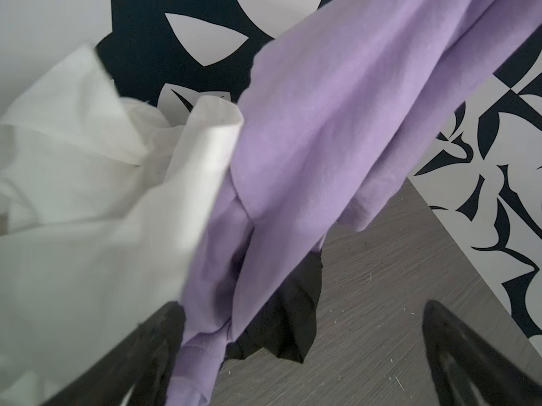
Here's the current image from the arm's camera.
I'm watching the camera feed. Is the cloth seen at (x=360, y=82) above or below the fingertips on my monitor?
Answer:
above
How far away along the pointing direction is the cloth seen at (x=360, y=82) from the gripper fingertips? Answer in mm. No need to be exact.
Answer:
72mm
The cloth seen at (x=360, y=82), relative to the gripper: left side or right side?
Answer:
right
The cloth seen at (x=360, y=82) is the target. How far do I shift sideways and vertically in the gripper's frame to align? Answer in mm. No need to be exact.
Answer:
right: 34mm / up: 71mm
